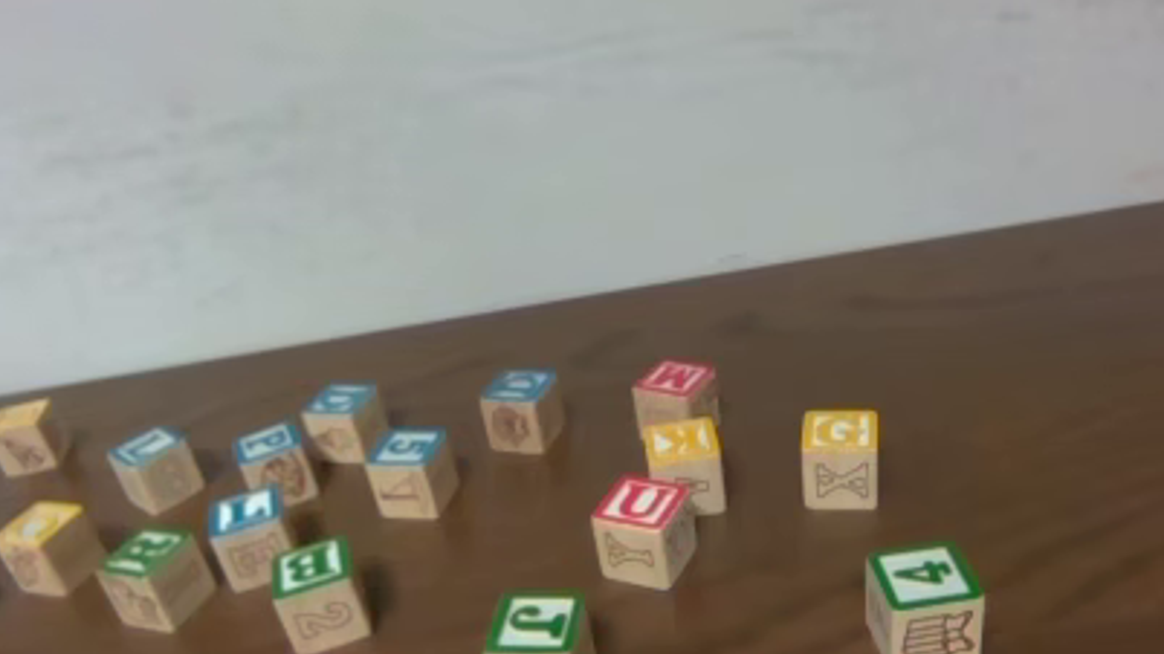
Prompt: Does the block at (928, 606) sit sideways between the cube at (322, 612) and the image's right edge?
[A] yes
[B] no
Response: [A]

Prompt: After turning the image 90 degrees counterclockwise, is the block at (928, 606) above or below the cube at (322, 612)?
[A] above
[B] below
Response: [A]

